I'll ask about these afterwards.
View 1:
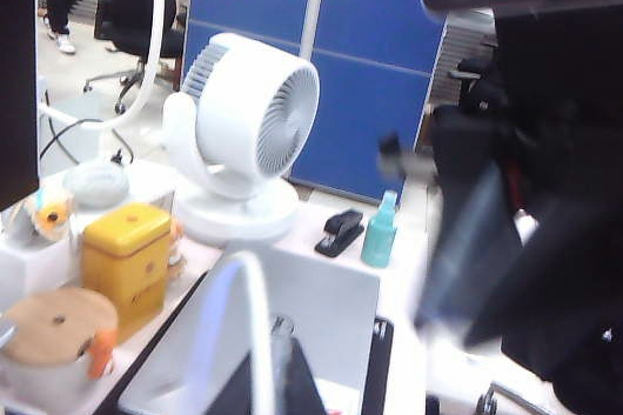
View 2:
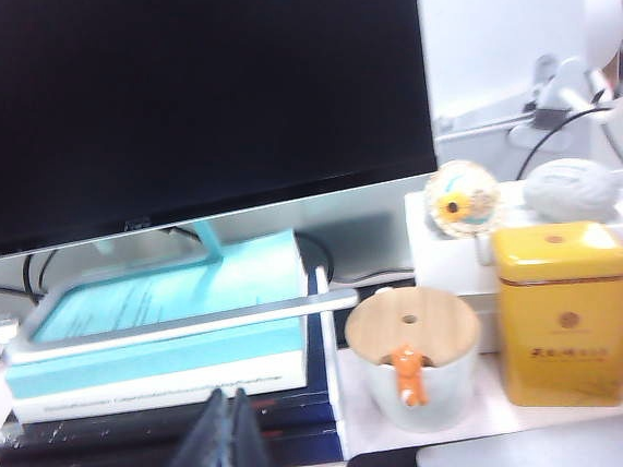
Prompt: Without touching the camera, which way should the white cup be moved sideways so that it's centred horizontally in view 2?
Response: Left.

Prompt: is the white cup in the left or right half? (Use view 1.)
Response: Left.

